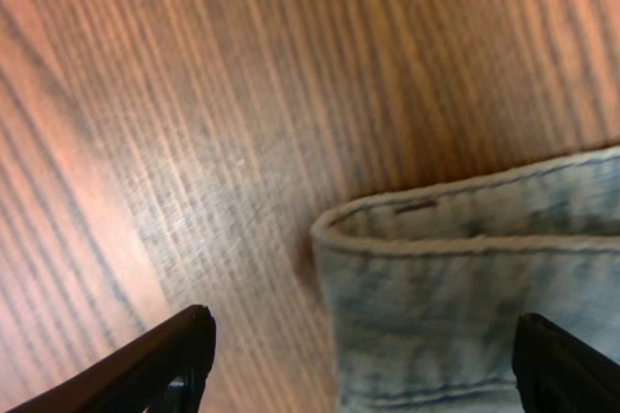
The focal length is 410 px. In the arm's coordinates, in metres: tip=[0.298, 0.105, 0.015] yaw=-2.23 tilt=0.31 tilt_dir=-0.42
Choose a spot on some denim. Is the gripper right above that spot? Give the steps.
Denim: at (613, 239)
Where the gripper would land: (370, 288)
Gap right in the picture ≈ 0.066 m
Gap up in the picture ≈ 0.018 m
Picture right, in the arm's axes = (cos(yaw), sin(yaw)) = (cos(-2.23), sin(-2.23)) = (-0.612, -0.790)
Picture up, in the arm's axes = (-sin(yaw), cos(yaw)) = (0.790, -0.612)
Move = gap right × picture right + gap up × picture up = 0.066 × (-0.612, -0.790) + 0.018 × (0.790, -0.612) = (-0.026, -0.063) m
New position = tip + move = (0.298, 0.105) + (-0.026, -0.063) = (0.272, 0.042) m
Distance to move = √((-0.026)² + (-0.063)²) = 0.068 m
Lined up (within 0.02 m)? 0.068 ≥ 0.02, so no
